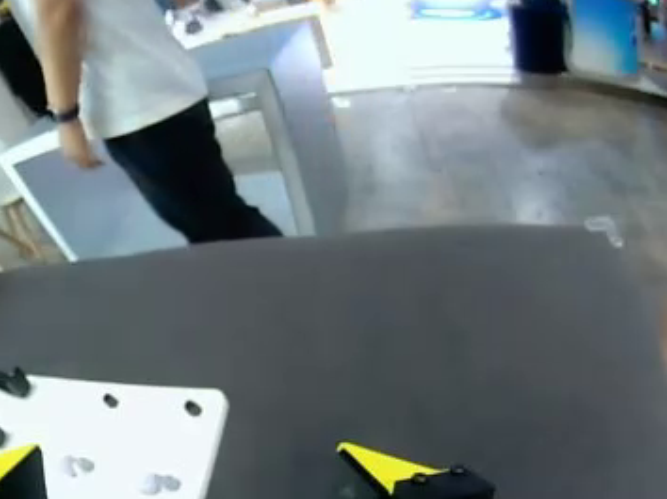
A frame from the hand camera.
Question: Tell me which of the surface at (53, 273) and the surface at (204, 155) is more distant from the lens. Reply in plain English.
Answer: Probably the surface at (204, 155).

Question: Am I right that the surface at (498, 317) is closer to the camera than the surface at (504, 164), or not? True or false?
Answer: True.

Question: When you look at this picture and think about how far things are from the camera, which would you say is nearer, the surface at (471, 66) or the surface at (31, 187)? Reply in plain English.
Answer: That would be the surface at (31, 187).

